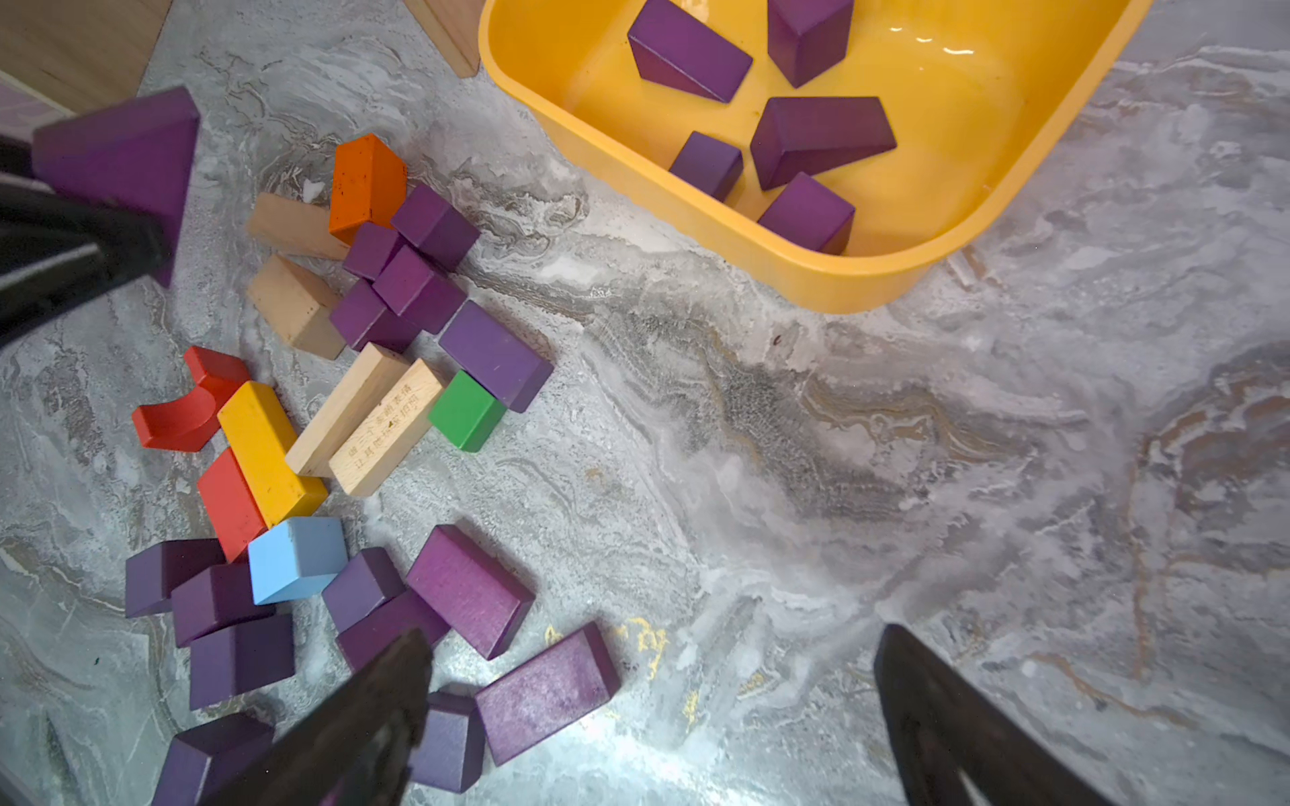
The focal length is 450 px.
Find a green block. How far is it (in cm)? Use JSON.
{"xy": [467, 410], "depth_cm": 23.4}
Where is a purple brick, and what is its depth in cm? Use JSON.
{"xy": [477, 340], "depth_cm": 24.2}
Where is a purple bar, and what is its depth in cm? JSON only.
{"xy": [212, 602], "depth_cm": 23.2}
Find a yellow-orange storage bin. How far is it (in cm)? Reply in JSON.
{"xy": [983, 74], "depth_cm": 20.9}
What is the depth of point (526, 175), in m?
0.279
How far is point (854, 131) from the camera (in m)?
0.211
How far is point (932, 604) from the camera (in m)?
0.175
